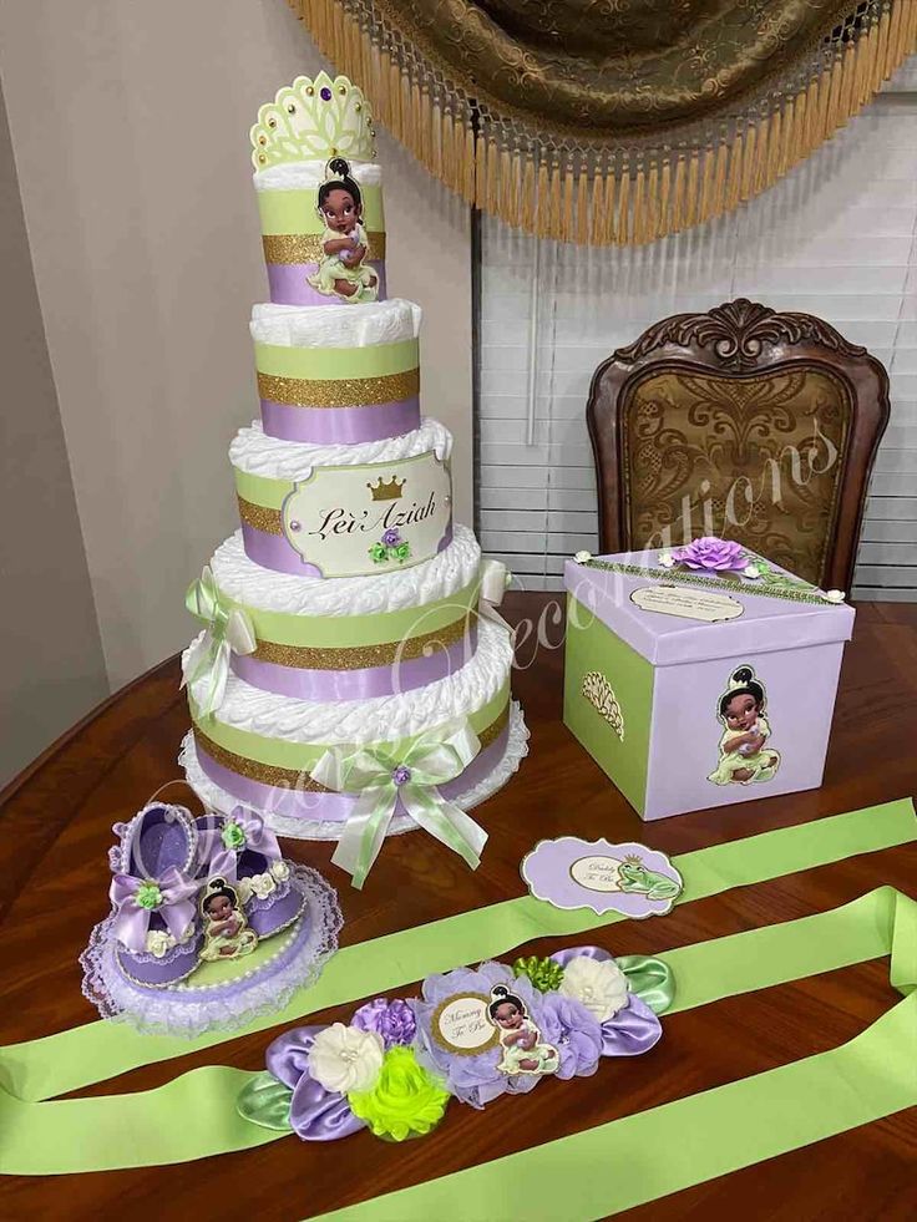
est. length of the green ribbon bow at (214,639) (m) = 0.16
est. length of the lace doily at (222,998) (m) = 0.21
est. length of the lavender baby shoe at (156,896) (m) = 0.15
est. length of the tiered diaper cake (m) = 0.80
